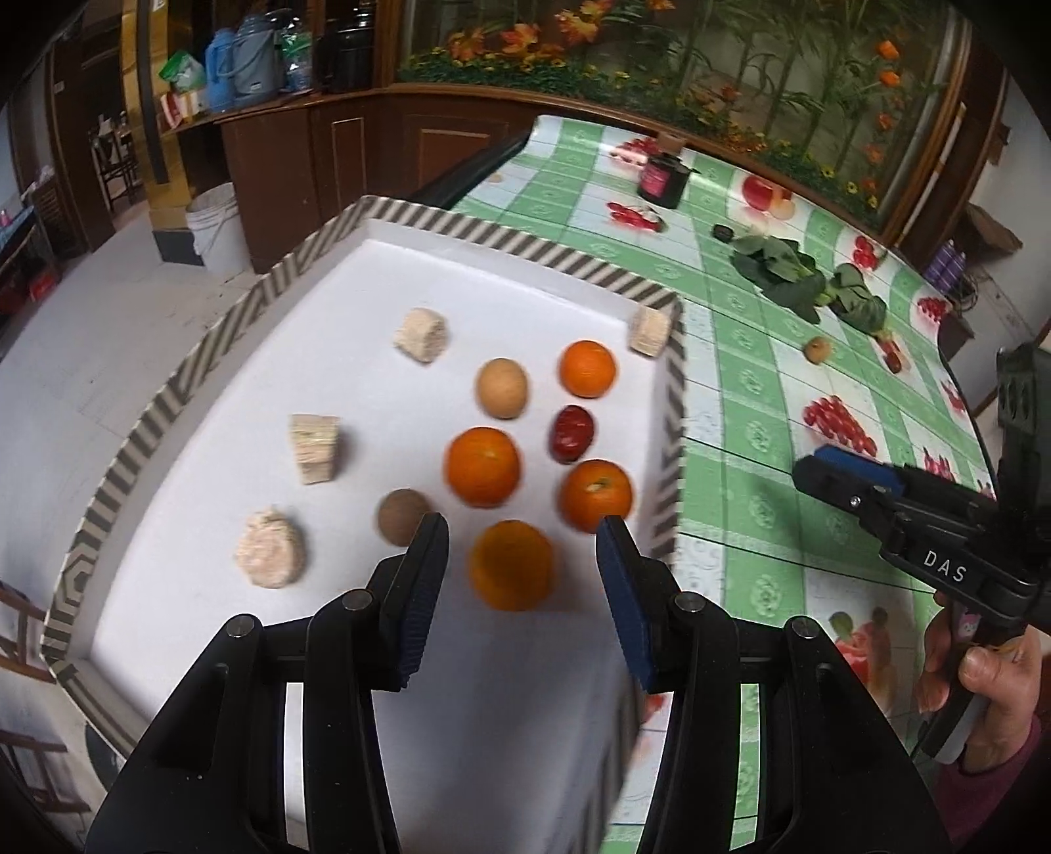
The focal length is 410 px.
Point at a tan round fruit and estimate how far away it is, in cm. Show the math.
Position in the image: (503, 388)
Endpoints: (502, 358), (502, 420)
Size in the image = 420 − 358 = 62 px
Real size ≈ 2.9 cm
Distance = focal length × real size ÷ size in the image = 410 × 2.9 ÷ 62 = 19.2 cm
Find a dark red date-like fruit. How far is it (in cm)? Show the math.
Position in the image: (572, 434)
Endpoints: (558, 462), (584, 409)
Size in the image = √((584 − 558)² + (462 − 409)²) = 59 px
Real size ≈ 2.7 cm
Distance = focal length × real size ÷ size in the image = 410 × 2.7 ÷ 59 = 18.8 cm
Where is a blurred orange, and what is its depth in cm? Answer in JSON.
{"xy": [511, 565], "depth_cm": 13.2}
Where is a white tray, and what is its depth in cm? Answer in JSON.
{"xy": [316, 263], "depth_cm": 20.9}
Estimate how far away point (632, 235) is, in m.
0.35
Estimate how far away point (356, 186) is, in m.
1.14
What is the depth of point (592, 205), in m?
0.38
